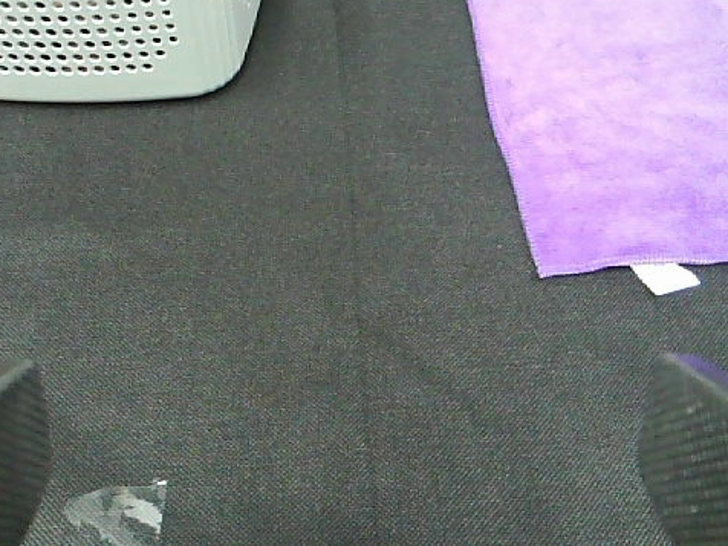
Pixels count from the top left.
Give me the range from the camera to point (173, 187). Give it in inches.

18.7 in, roughly.

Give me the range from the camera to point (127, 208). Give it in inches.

18.3 in, roughly.

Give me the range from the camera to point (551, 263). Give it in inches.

17.5 in, roughly.

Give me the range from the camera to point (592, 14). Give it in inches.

22.5 in, roughly.

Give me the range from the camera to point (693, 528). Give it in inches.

4.4 in, roughly.

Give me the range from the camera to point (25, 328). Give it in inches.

16.4 in, roughly.

